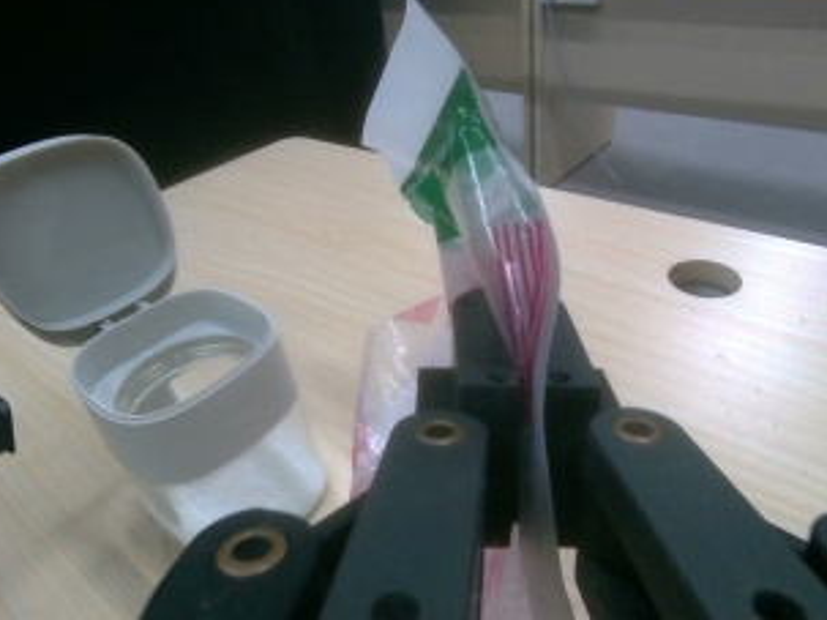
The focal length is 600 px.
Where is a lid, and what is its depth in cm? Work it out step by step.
Pixel: (55, 206)
Endpoints: (26, 149), (110, 317)
Span in the image = √((110 - 26)² + (317 - 149)²) = 188 px
True span ≈ 7.7 cm
Distance = focal length · true span / span in the image = 600 · 7.7 / 188 = 24.6 cm
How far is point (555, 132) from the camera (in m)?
1.939
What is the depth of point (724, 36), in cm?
146.8
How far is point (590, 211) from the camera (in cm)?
52.9
